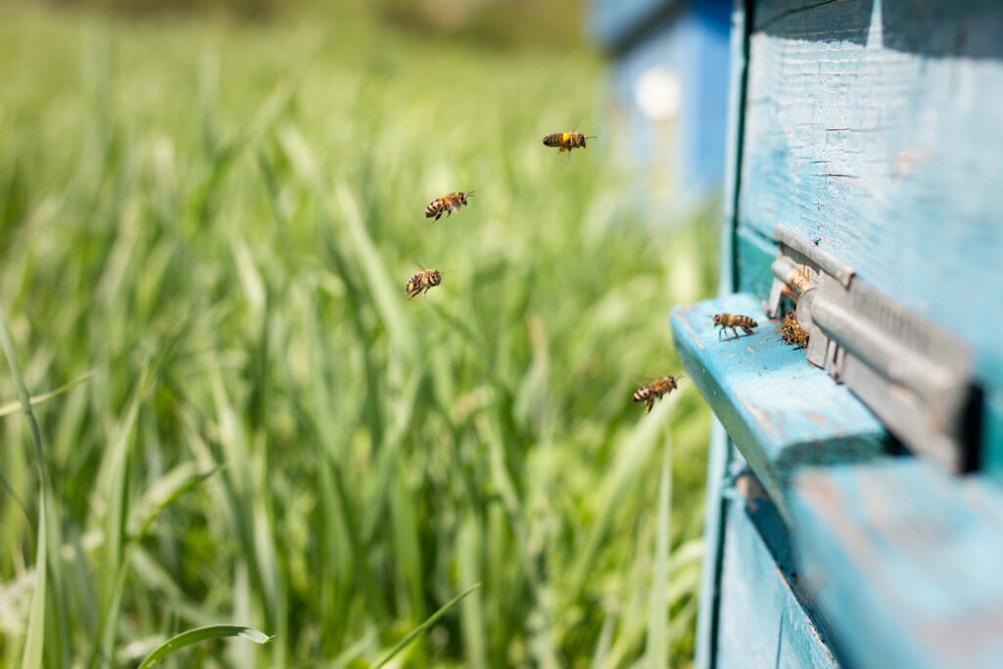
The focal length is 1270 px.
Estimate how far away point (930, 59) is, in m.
0.31
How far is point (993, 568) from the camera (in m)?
0.26
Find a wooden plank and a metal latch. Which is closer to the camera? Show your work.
Wooden plank: pixel (771, 395), depth: about 35.7 cm
Metal latch: pixel (881, 352), depth: about 30.8 cm
Compare the depths: 30.8 < 35.7
Closer to the camera: metal latch
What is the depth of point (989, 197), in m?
0.28
